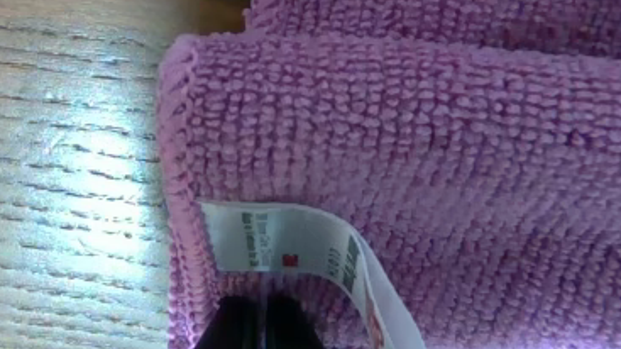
Give the pixel coordinates of the white tag. If it isn't there, say n/a. (305, 239)
need distance the spot at (488, 97) to the spot at (286, 75) 0.025 meters
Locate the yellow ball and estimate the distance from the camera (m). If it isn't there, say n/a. n/a
